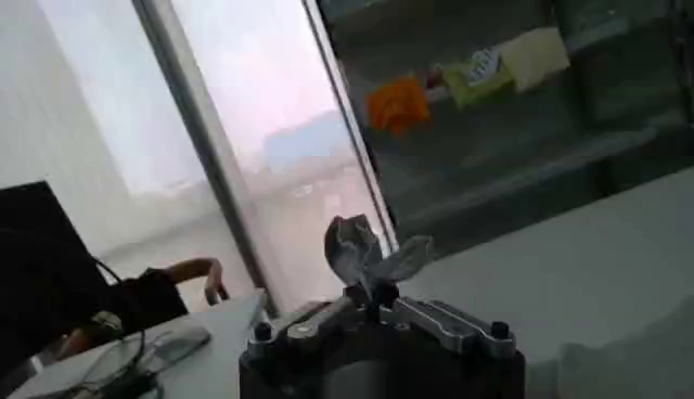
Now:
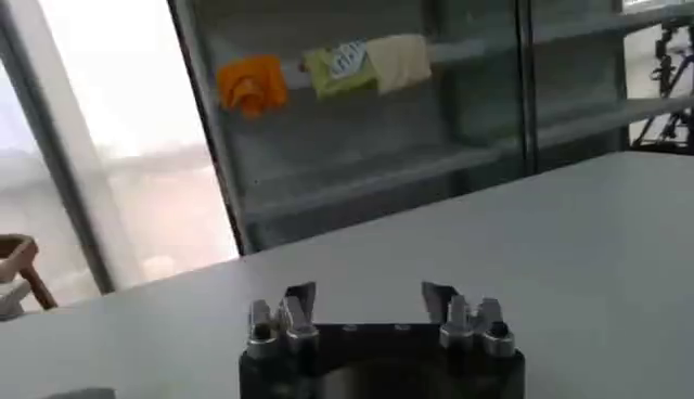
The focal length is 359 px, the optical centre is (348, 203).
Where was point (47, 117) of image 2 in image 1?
[214, 158]
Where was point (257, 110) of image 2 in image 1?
[403, 126]
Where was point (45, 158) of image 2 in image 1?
[214, 191]
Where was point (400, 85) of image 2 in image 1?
[537, 80]
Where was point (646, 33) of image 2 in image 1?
out of view
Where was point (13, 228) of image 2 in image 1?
[197, 251]
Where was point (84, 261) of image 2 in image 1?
[247, 276]
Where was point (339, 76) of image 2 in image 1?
[477, 83]
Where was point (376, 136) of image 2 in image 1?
[503, 134]
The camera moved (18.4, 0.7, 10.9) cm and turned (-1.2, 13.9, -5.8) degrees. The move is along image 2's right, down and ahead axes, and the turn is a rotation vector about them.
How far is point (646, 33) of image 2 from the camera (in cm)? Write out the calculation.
Same point in image 1: out of view, so can't triangulate
Depth by eye ≈ 175.9 cm
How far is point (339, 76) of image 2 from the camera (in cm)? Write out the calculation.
Same point in image 1: (477, 83)
Lens distortion: small
With the camera's turn undone = (477, 83) rotated by (1.2, -13.9, 5.8) degrees = (397, 91)
Disparity in x = 397 - 339 = 58 px
Pixels from centre = 397 - 348 = 49 px
Depth = (focal length · move right - pixels from centre · move ahead) / disparity = (359 · 18.4 - 49 · 10.9) / 58 = (6605.6 - 534.1) / 58 = 6071.5 / 58 = 104.7 cm
